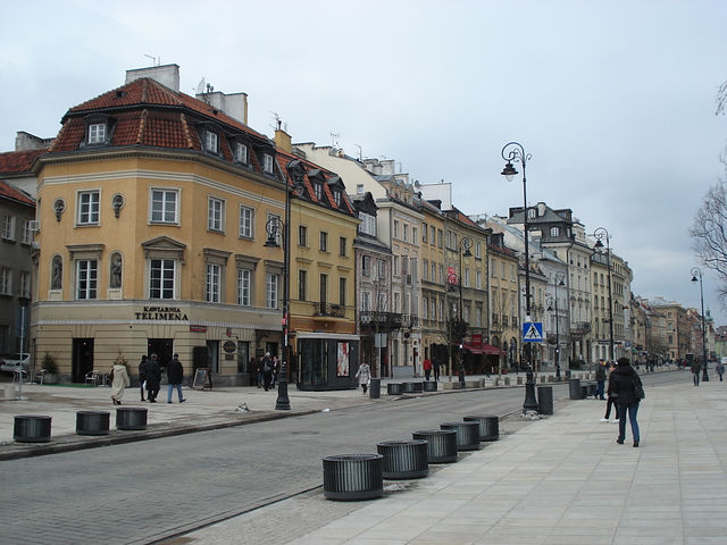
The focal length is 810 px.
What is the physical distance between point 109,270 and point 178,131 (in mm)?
7592

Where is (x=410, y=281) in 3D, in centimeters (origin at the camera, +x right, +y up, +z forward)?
(371, -67, 6334)

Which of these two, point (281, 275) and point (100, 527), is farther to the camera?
point (281, 275)

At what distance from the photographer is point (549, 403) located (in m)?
23.2

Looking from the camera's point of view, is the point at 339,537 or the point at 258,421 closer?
the point at 339,537

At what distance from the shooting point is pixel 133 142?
3856 cm

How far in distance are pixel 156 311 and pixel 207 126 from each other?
9.75 metres

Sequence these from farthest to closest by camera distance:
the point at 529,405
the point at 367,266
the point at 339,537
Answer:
the point at 367,266, the point at 529,405, the point at 339,537

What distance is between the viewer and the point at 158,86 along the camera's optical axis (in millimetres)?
42188

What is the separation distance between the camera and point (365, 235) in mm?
58062

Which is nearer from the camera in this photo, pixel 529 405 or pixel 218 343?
pixel 529 405

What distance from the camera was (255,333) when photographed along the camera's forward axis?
143ft

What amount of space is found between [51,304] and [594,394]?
84.3 feet

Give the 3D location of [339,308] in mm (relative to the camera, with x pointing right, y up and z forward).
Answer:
(-1577, -2310, 52031)

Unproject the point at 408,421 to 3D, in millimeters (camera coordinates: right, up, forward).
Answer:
(1235, -4112, 22188)

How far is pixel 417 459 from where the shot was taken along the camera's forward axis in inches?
456

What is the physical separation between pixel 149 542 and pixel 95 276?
3279 cm

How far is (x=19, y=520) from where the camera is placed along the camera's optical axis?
356 inches

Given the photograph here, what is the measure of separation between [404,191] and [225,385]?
28868mm

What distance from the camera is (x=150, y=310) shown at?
1501 inches

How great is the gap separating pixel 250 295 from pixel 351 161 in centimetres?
2107

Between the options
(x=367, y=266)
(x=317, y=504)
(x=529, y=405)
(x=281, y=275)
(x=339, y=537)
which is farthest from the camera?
(x=367, y=266)

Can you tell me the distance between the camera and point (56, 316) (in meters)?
39.2
